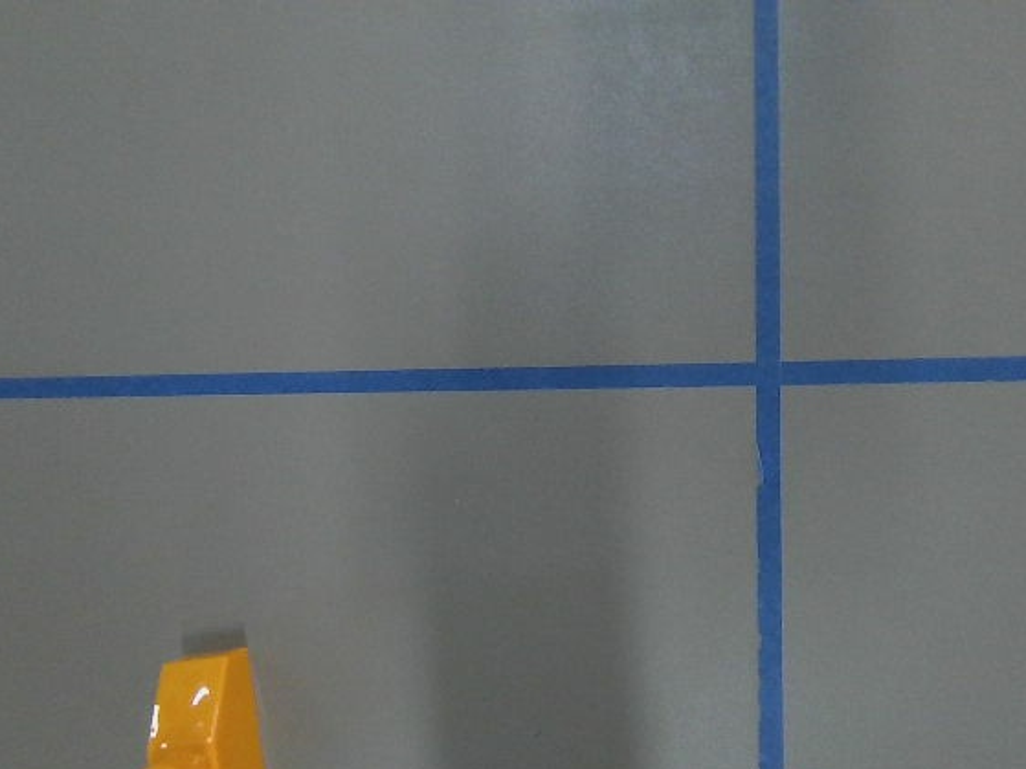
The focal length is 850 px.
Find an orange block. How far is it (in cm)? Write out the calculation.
Location: (204, 753)
Opposite edges: (147, 748), (260, 732)
Apparent span = √((260 - 147)² + (748 - 732)²) = 114 px
True span ≈ 4.7 cm
Distance = focal length × true span / apparent span = 850 × 4.7 / 114 = 35.0 cm
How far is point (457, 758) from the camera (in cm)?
37.0
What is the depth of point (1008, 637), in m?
0.339
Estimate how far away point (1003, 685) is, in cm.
33.9
